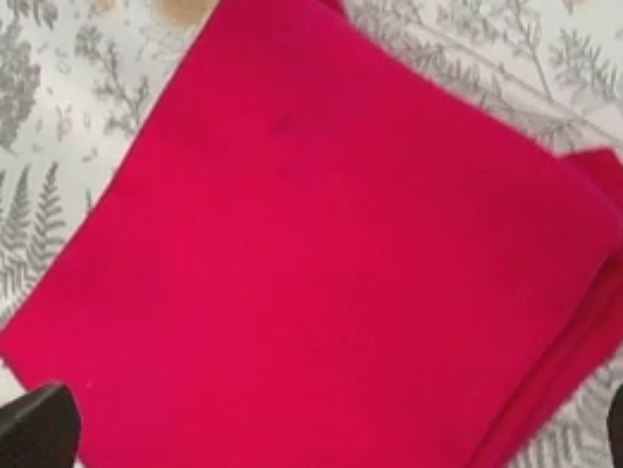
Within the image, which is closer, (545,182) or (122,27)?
(545,182)

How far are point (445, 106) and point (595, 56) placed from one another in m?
0.059

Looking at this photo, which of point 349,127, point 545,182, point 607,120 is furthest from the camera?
point 349,127

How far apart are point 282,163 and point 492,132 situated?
3.53 inches

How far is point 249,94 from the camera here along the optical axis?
39.5 cm

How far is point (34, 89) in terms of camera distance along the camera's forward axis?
49.6cm

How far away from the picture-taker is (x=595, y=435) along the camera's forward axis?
0.319 m

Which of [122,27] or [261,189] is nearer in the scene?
[261,189]

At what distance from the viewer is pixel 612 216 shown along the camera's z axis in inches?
11.59

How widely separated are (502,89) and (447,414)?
0.127 meters

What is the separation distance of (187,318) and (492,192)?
0.451ft

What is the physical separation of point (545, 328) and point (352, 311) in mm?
75

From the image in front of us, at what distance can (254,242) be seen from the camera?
376mm

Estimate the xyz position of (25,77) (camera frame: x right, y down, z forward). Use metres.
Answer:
(-0.149, -0.081, 0.501)

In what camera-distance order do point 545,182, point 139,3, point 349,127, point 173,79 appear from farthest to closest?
point 139,3, point 173,79, point 349,127, point 545,182

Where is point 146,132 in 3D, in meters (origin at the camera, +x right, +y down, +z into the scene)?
(-0.073, -0.045, 0.424)

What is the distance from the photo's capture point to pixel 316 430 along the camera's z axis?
0.345m

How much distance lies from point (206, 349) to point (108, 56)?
17.5 cm

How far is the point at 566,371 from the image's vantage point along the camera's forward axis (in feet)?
1.034

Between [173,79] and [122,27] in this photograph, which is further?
[122,27]

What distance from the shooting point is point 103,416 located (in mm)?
399

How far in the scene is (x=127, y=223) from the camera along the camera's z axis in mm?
417

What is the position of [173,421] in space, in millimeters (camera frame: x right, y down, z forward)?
(-56, 76, 378)
